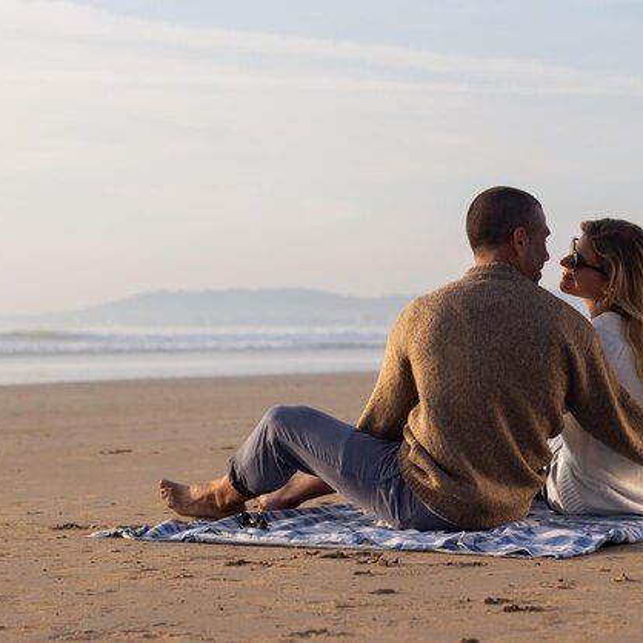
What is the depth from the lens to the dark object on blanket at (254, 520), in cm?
631.2
